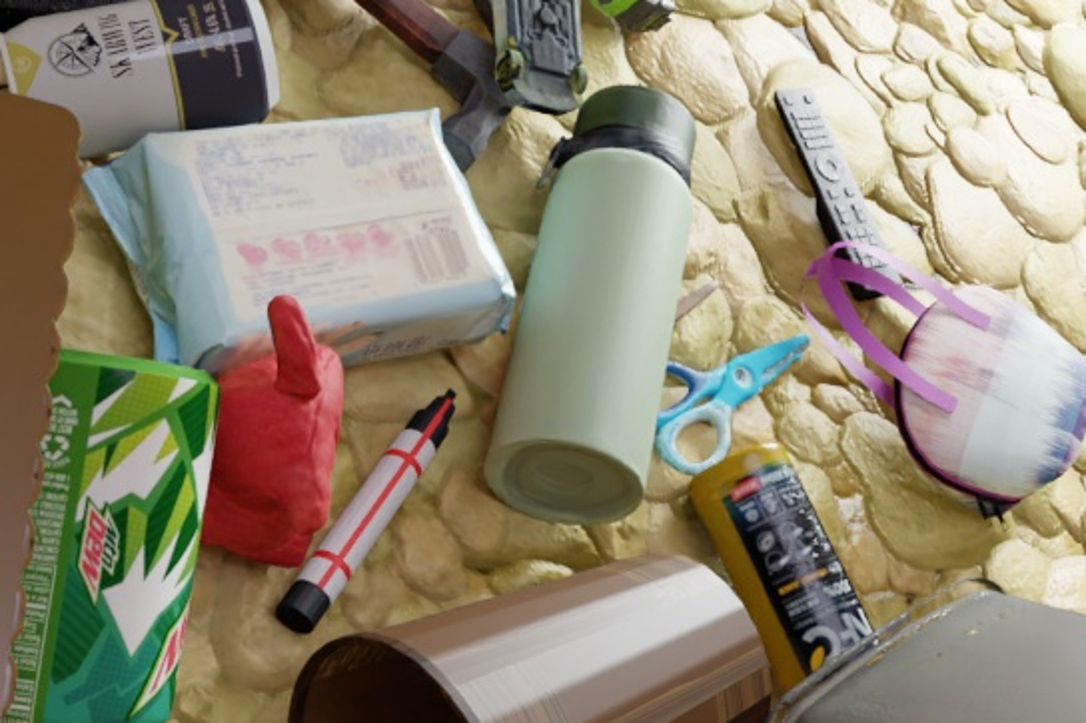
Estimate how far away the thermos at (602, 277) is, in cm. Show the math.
Edges: (647, 86), (552, 521)
Physical size across the line of sight ≈ 22.1 cm
Apparent size = √((647 - 552)² + (521 - 86)²) = 445 px
Focal length ≈ 1830 px
Distance from the camera = focal length · physical size / apparent size = 1830 · 22.1 / 445 = 90.9 cm
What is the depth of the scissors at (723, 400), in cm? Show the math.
Edges: (801, 334), (692, 476)
Physical size across the line of sight ≈ 9.4 cm
Apparent size = √((801 - 692)² + (476 - 334)²) = 179 px
Distance from the camera = focal length · physical size / apparent size = 1830 · 9.4 / 179 = 96.1 cm
